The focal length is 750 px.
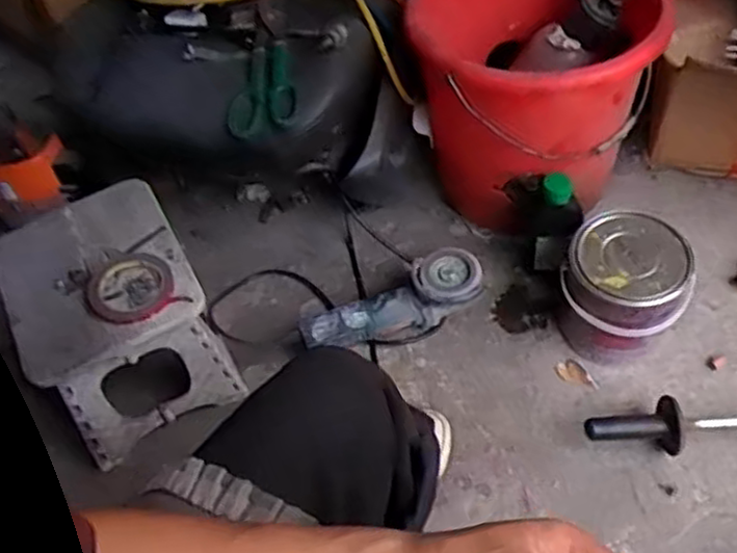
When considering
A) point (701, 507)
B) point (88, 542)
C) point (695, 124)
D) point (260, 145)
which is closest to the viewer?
point (88, 542)

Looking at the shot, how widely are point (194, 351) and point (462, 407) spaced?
0.393 m

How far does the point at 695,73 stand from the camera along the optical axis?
1196 millimetres

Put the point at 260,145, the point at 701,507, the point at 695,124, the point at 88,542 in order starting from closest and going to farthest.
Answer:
the point at 88,542, the point at 701,507, the point at 260,145, the point at 695,124

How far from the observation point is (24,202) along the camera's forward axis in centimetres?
127.4

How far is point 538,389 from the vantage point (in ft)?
3.658

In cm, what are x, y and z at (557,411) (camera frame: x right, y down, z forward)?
(27.3, 19.4, 108.8)

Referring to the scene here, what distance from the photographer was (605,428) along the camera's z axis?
1.007m

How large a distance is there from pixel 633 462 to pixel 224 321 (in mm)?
668

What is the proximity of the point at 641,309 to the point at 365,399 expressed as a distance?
22.22 inches

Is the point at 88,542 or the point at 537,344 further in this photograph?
the point at 537,344

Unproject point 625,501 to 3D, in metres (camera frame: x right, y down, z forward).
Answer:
(0.341, 0.299, 1.002)

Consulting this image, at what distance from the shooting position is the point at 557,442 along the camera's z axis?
3.472ft

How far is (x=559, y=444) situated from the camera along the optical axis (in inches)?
41.62

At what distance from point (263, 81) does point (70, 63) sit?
0.400m

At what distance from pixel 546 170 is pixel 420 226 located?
0.944 ft

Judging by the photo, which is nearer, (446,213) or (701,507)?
(701,507)

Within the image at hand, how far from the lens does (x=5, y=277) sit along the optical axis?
0.996 m

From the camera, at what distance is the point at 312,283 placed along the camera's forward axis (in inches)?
50.96

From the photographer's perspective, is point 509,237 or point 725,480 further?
point 509,237

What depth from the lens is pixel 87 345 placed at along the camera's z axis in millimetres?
924

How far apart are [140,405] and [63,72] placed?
60.7 cm

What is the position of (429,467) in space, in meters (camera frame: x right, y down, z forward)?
(0.063, 0.196, 0.774)
